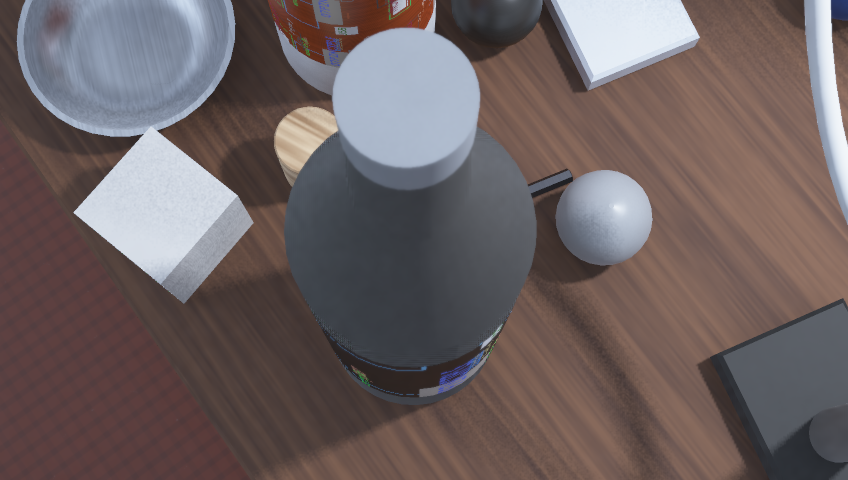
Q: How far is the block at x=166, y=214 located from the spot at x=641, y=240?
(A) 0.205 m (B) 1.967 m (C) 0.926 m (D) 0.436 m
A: A
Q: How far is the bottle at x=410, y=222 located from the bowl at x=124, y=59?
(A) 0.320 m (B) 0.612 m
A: A
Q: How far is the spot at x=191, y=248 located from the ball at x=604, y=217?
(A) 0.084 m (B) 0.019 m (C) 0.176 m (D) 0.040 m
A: C
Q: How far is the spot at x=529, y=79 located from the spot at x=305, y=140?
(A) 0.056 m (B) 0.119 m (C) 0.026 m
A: B
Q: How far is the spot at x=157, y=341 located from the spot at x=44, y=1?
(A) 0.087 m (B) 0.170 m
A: B
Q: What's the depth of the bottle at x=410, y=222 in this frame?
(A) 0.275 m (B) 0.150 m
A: A
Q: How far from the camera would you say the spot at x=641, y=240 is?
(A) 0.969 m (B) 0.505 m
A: B
